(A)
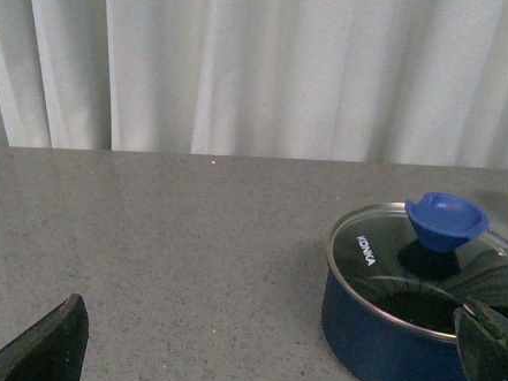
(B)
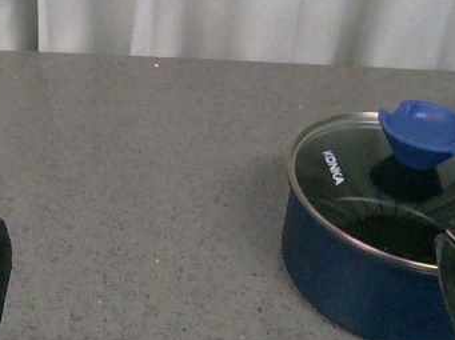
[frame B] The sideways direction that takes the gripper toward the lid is right.
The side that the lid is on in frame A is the right.
